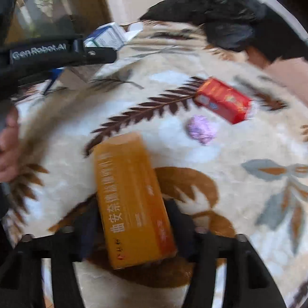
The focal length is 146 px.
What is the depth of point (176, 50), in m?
0.26
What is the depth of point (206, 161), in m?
0.13
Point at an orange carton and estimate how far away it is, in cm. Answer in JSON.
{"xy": [132, 201], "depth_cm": 10.1}
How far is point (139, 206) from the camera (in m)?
0.10
